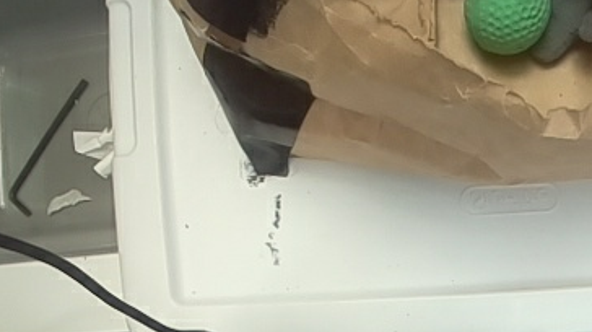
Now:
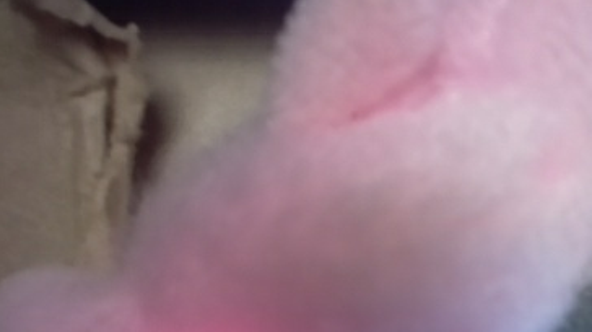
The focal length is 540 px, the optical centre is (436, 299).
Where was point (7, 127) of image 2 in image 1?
out of view
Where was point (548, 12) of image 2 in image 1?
out of view
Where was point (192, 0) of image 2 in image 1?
out of view
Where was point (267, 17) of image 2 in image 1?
out of view
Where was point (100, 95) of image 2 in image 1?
out of view
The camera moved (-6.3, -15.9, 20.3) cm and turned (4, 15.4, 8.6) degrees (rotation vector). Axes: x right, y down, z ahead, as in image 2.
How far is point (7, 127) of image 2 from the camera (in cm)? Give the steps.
In image 1: out of view, so can't triangulate
Estimated depth ≈ 6.2 cm
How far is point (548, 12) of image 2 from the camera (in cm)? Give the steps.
In image 1: out of view, so can't triangulate
Estimated depth ≈ 4.4 cm
